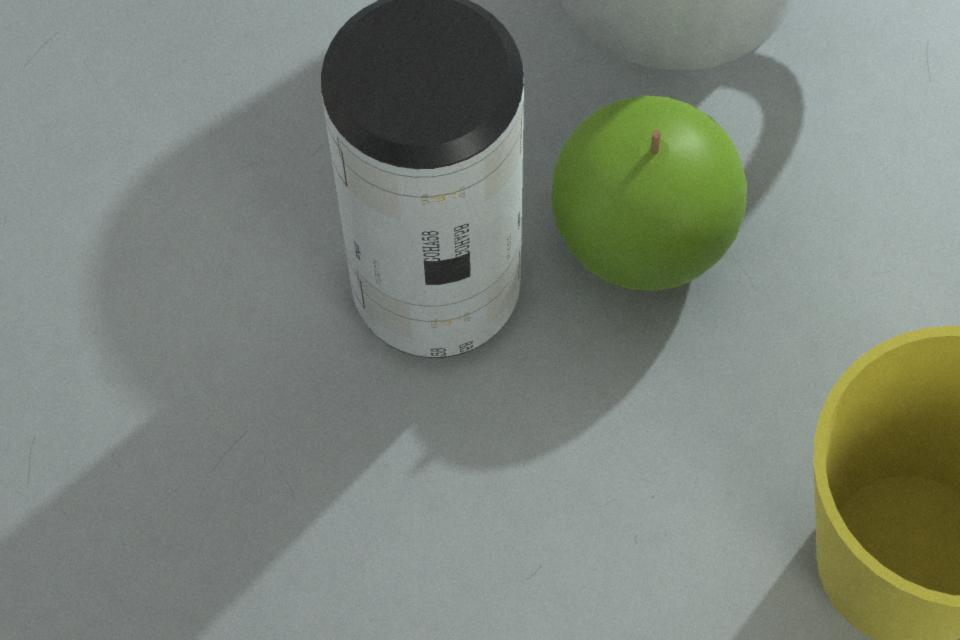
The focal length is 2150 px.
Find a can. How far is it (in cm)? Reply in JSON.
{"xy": [428, 170], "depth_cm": 55.3}
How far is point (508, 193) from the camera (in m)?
0.59
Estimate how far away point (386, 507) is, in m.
0.65
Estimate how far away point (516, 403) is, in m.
0.66
